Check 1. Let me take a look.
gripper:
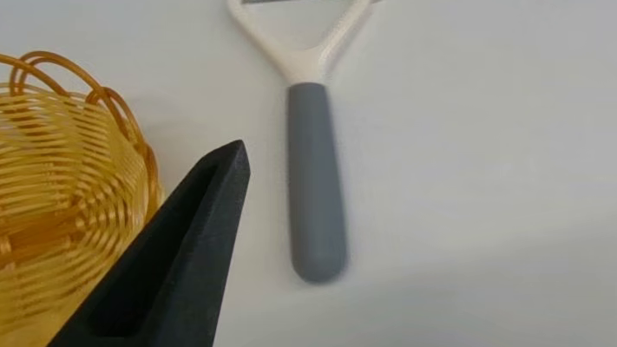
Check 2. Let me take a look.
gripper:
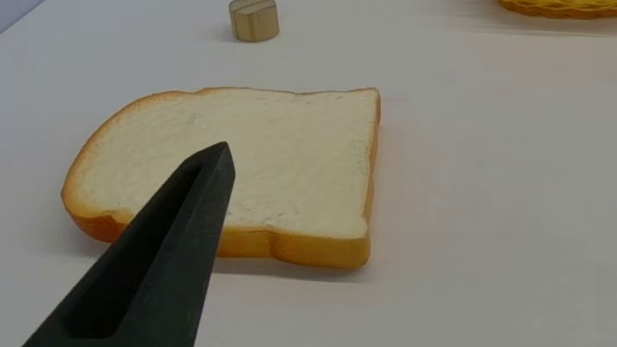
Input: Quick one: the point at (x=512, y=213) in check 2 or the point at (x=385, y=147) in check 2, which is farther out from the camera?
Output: point at (x=385, y=147) in check 2
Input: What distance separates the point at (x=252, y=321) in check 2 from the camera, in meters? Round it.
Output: 0.22
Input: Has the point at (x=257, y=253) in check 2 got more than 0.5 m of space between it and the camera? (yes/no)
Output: No
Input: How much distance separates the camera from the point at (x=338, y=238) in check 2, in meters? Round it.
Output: 0.22
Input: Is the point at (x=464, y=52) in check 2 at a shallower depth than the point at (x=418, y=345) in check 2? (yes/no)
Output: No
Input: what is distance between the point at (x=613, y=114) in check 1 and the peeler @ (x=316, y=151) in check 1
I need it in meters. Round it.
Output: 0.14
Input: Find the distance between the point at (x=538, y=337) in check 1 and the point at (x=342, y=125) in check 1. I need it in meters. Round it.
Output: 0.13
